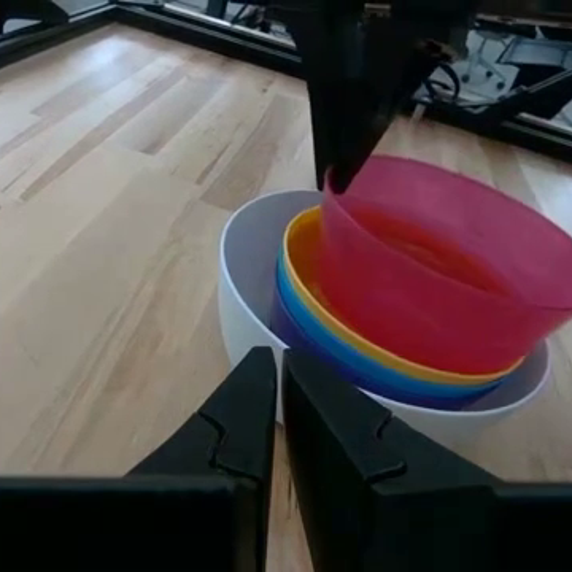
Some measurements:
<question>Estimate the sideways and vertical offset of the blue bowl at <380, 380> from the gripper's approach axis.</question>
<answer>4.3 cm to the right, 4.0 cm down.</answer>
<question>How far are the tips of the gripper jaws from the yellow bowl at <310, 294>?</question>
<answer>About 10.0 cm.</answer>
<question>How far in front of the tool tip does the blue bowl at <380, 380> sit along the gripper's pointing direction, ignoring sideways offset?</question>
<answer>About 7.0 cm.</answer>
